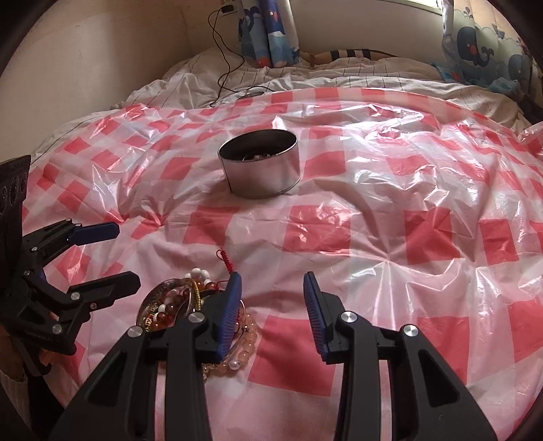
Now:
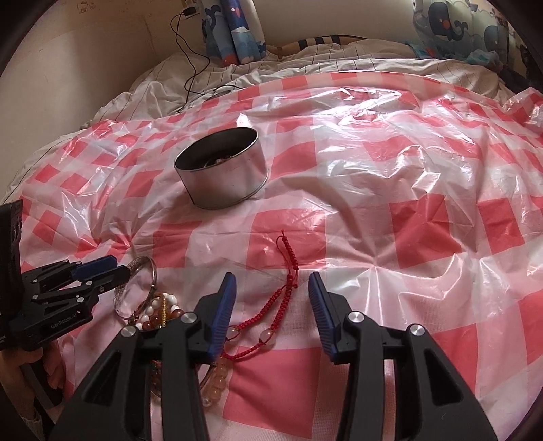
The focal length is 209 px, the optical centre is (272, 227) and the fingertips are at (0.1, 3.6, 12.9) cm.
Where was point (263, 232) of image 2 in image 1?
[298, 222]
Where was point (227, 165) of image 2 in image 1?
[269, 161]
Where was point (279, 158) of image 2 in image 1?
[311, 162]
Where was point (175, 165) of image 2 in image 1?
[219, 155]
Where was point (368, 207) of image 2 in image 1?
[386, 211]
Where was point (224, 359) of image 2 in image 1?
[254, 327]
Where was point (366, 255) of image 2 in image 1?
[381, 251]
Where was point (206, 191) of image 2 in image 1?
[247, 182]
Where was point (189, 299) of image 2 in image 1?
[223, 274]
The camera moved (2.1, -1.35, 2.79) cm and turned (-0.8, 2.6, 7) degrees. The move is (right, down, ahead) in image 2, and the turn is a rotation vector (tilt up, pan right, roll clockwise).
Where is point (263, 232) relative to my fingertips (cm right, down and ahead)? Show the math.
Match in image 1: (298, 222)
Lens distortion: small
Without the rotation = (298, 222) rotated by (0.8, -2.6, -7) degrees = (287, 217)
Disparity in x = 287 - 263 = 24 px
Pixels from centre = 287 - 272 = 15 px
Depth = (focal length · move right - pixels from centre · move ahead) / disparity = (209 · 2.1 - 15 · 2.79) / 24 = (438.9 - 41.85) / 24 = 397.05 / 24 = 16.5 cm
Right of the camera = (x - centre x) · depth / focal length = (263 - 272) · 16.5 / 209 = -0.7 cm
Down from the camera = (y - centre y) · depth / focal length = (232 - 227) · 16.5 / 209 = 0.4 cm
From the fingertips = (right, down, depth) - fingertips = (-0.7, 0.4, 16.5) - (0.1, 3.6, 12.9) = (-0.8, -3.2, 3.6) cm
Between the fingers? no
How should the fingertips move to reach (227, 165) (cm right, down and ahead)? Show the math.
Match in image 1: (269, 161)
Lens distortion: too large to triangulate
Depth ≈ 18.3 cm
Right of the camera ≈ -4.1 cm
Down from the camera ≈ -5.7 cm
From the fingertips = (right, down, depth) - fingertips = (-4.1, -5.7, 18.3) - (0.1, 3.6, 12.9) = (-4.2, -9.3, 5.4) cm
Between the fingers? no
